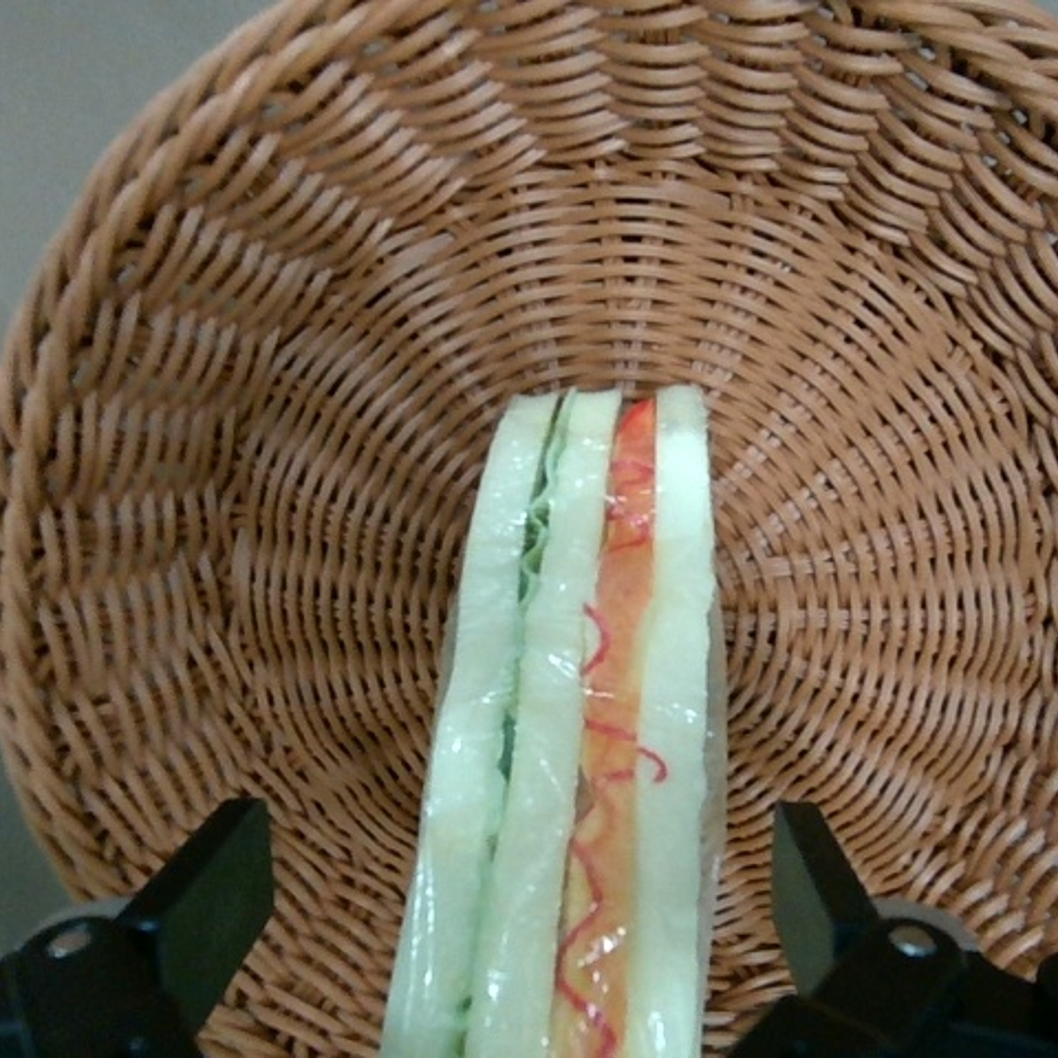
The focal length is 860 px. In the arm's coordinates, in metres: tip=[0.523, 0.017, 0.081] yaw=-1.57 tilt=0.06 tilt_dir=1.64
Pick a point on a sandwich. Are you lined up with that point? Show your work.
Sandwich: at (576, 728)
Where the gripper would land: (528, 814)
Gap right in the picture ~ 0.010 m
Gap up in the picture ~ 0.020 m
Picture right, in the arm's axes = (cos(yaw), sin(yaw)) = (cos(-1.57), sin(-1.57)) = (0.001, -1.000)
Picture up, in the arm's axes = (-sin(yaw), cos(yaw)) = (1.000, 0.001)
Move = gap right * picture right + gap up * picture up = 0.010 * (0.001, -1.000) + 0.020 * (1.000, 0.001) = (0.020, -0.010) m
Goal = tip + move = (0.523, 0.017) + (0.020, -0.010) = (0.543, 0.007) m
Distance to move = sqrt(0.020**2 + (-0.010)**2) = 0.022 m
Lined up (within 0.02 m)? 0.022 >= 0.02, so no
